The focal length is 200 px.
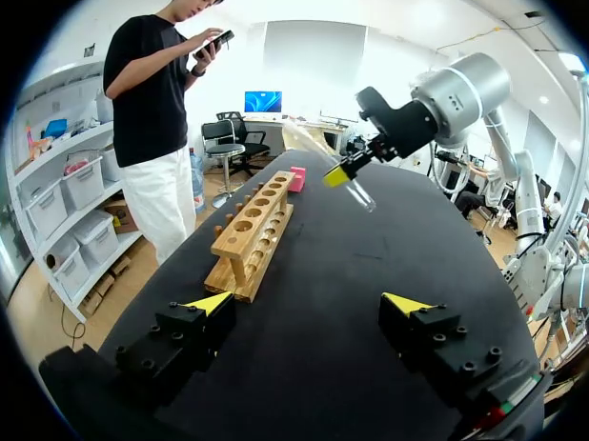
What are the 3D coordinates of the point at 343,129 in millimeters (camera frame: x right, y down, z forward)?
(535, -1024, 2030)

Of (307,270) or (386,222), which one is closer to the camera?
(307,270)

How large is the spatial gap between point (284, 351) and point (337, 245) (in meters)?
0.21

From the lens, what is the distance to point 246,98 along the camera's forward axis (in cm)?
256.2

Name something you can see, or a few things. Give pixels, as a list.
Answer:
- tube (327, 162)

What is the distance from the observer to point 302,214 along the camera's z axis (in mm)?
422

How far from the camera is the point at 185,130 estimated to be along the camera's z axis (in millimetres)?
634

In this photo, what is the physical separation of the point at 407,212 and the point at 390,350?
39.4 cm

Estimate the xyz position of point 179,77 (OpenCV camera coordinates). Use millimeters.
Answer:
(-432, -522, 507)

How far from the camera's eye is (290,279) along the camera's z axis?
27.3cm

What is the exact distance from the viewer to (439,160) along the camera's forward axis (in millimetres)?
2141

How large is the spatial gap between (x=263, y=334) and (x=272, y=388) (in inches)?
2.56

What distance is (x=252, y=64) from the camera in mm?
2349

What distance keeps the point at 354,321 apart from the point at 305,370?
8.8 cm

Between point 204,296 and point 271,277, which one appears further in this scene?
point 271,277

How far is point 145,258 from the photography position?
3.970 feet

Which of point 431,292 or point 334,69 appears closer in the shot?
point 431,292

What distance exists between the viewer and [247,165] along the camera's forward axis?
2592 millimetres
